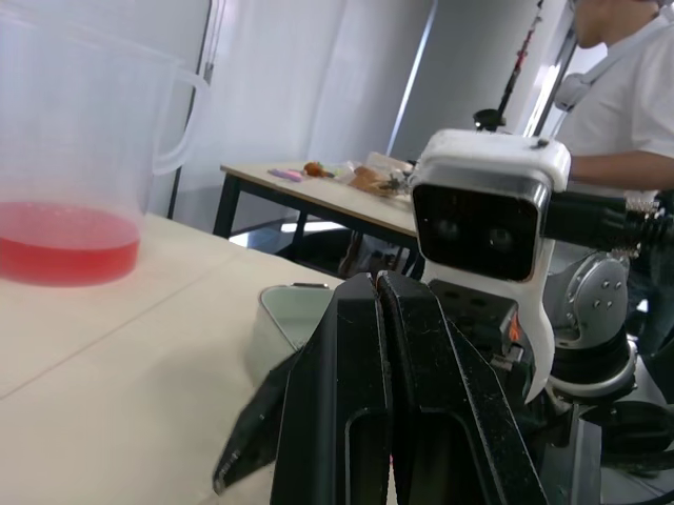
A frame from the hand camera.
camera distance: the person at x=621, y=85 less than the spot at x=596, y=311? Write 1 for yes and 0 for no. 0
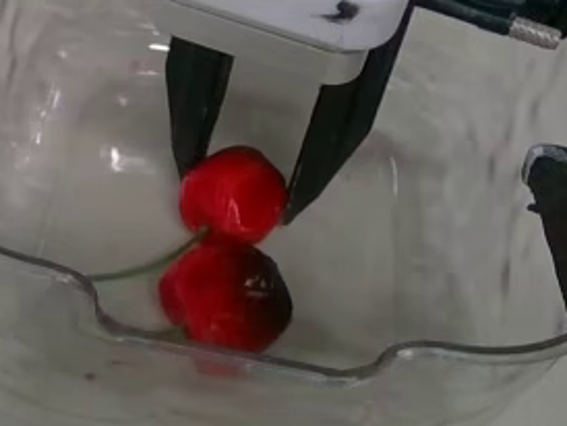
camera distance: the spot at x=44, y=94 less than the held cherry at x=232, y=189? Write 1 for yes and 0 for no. 0
